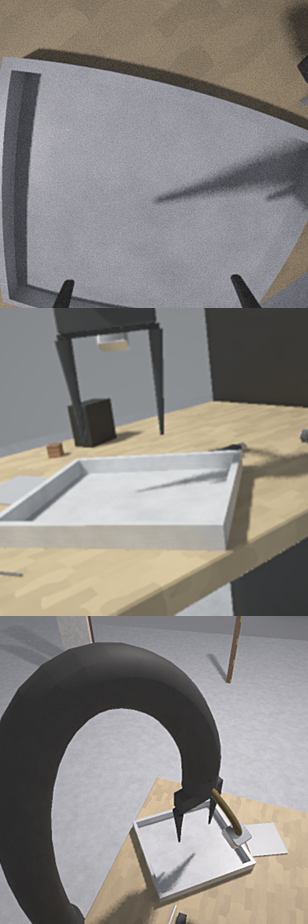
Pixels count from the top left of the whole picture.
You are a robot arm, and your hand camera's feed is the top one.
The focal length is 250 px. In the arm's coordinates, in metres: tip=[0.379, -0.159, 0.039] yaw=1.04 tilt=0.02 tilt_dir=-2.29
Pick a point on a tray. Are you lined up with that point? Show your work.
Tray: at (143, 198)
Where the gripper would land: (149, 216)
Error right in the picture: about -0.004 m
Error up in the picture: about 0.015 m
Picture right, in the arm's axes = (cos(yaw), sin(yaw)) = (cos(1.04), sin(1.04)) = (0.506, 0.862)
Picture up, in the arm's axes = (-sin(yaw), cos(yaw)) = (-0.862, 0.506)
Move = error right * picture right + error up * picture up = -0.004 * (0.506, 0.862) + 0.015 * (-0.862, 0.506) = (-0.015, 0.004) m
Target = tip + move = (0.379, -0.159) + (-0.015, 0.004) = (0.364, -0.155) m
Distance to move = sqrt((-0.015)^2 + 0.004^2) = 0.016 m
Lined up (within 0.02 m)? 0.016 < 0.02, so yes
